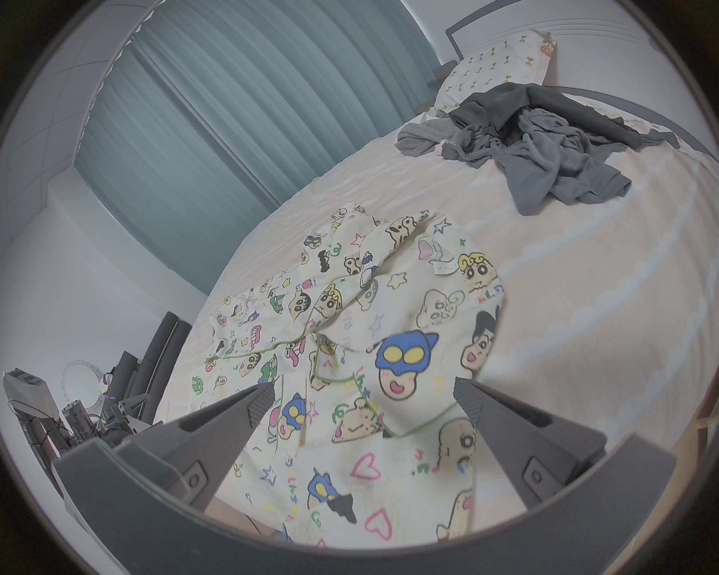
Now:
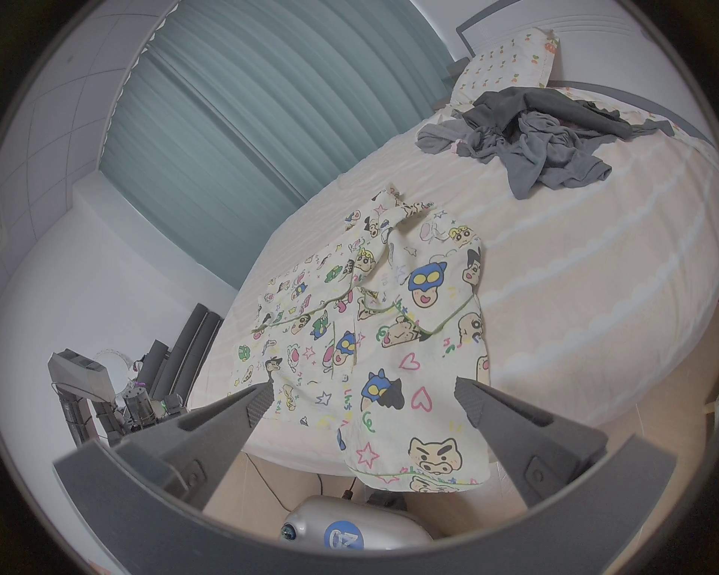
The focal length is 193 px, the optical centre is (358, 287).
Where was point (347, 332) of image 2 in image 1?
[297, 396]
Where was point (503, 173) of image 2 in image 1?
[500, 180]
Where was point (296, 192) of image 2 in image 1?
[270, 195]
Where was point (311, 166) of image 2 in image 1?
[286, 168]
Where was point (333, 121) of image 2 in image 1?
[311, 122]
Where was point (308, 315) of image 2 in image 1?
[258, 354]
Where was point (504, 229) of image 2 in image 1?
[510, 258]
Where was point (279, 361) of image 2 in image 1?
hidden
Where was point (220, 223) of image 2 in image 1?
[191, 227]
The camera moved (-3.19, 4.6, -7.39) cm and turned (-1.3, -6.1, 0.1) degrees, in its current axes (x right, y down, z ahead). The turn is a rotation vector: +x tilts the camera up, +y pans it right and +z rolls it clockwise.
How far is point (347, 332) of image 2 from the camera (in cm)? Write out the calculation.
In image 1: (297, 396)
Lens distortion: too large to triangulate
Depth: about 28.1 cm
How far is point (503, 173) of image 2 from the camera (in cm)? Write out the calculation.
In image 1: (500, 180)
Lens distortion: too large to triangulate
Depth: about 27.0 cm
